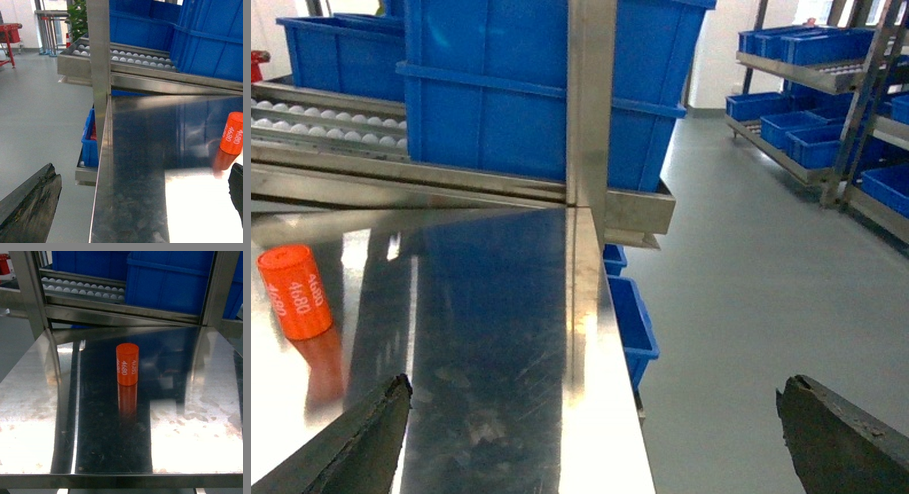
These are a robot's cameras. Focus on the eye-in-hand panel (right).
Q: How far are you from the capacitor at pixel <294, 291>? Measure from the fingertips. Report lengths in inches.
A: 16.0
